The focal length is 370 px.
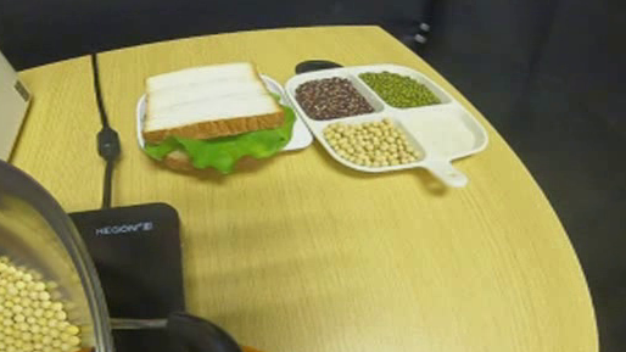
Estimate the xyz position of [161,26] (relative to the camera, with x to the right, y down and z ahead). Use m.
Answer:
(-0.213, -0.285, 0.515)

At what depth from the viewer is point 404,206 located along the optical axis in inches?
11.45

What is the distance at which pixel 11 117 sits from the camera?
26.9cm

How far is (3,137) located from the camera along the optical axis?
0.825 ft

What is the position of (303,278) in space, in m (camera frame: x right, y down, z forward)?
(-0.004, 0.075, 0.235)

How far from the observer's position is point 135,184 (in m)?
0.263

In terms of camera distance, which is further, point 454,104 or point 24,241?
point 454,104

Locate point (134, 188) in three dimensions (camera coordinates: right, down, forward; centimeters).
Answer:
(-13.6, 0.9, 26.1)

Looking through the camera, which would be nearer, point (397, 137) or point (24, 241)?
point (24, 241)

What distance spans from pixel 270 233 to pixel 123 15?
470 millimetres

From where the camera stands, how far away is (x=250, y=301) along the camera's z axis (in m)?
0.216

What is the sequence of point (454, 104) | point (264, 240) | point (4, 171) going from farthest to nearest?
point (454, 104)
point (264, 240)
point (4, 171)

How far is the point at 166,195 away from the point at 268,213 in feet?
0.259

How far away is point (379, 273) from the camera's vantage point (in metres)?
0.248

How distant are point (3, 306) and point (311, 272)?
0.192 metres

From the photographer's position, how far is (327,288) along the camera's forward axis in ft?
0.766

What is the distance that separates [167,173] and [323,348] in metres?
0.189

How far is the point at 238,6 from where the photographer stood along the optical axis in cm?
53.6

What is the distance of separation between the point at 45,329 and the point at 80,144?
0.216 metres

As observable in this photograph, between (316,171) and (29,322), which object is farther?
(316,171)

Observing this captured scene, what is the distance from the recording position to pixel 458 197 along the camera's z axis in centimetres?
30.7

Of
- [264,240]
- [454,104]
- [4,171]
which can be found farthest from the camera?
[454,104]
